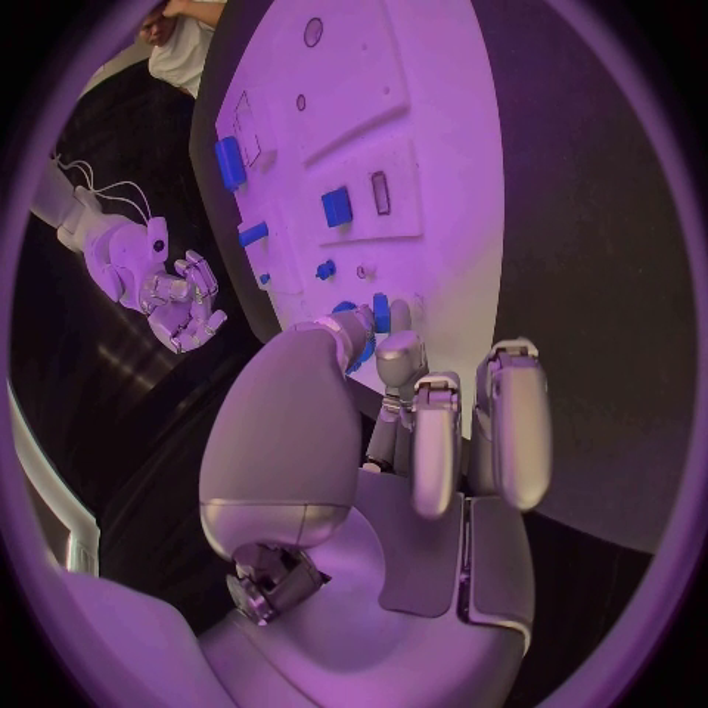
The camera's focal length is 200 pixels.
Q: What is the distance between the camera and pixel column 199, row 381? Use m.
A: It's roughly 1.038m from the lens.
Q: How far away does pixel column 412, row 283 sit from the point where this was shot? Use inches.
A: Looks like 6.1in.
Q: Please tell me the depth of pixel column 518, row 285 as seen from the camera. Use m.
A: Roughly 0.101m.
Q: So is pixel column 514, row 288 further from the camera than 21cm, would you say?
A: no
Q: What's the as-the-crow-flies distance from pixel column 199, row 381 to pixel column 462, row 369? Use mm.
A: Straight line: 1415mm.
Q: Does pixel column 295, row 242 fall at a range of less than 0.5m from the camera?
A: yes
